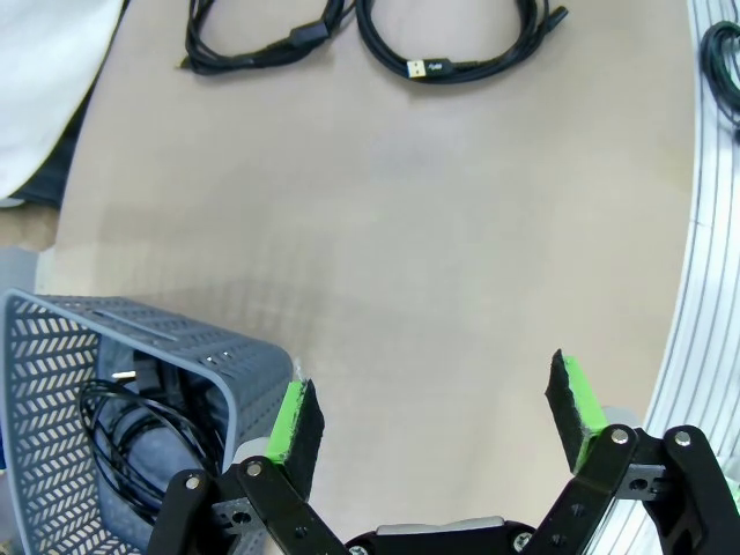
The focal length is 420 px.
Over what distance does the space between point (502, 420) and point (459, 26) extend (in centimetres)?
32.7

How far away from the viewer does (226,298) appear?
334 mm

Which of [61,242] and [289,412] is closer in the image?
[289,412]

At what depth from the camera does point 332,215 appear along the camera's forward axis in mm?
321

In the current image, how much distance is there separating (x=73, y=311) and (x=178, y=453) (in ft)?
0.602

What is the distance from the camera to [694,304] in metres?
0.282

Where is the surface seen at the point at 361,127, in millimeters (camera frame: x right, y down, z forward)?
(-8, -124, 316)

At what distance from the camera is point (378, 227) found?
12.46 inches

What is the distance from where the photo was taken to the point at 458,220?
12.16 inches

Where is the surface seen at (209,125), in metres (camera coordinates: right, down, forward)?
(-0.142, -0.140, 0.334)

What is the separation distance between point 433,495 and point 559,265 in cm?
21.2

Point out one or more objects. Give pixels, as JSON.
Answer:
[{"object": "basket", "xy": [175, 348]}, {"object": "black cable", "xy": [117, 431]}]

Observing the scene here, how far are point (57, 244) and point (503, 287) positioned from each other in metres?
0.445

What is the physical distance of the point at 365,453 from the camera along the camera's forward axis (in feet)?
1.057

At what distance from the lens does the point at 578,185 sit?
0.969 ft

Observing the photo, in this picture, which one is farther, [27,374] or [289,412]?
[27,374]

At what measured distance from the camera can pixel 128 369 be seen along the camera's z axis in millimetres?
346
